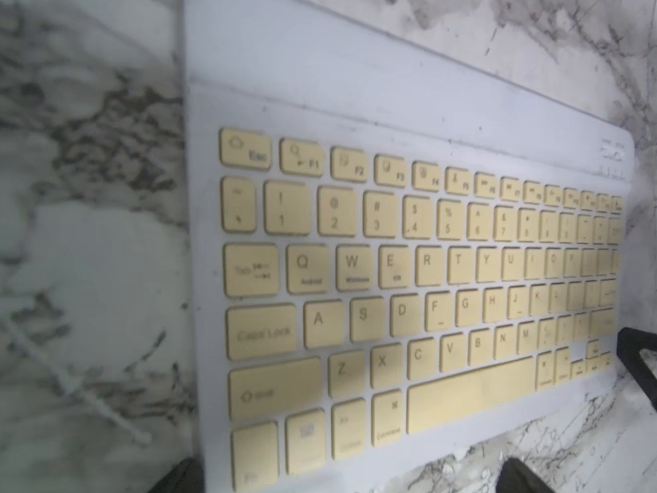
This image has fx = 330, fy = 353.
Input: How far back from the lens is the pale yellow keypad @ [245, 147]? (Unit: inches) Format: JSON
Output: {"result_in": 3.6}
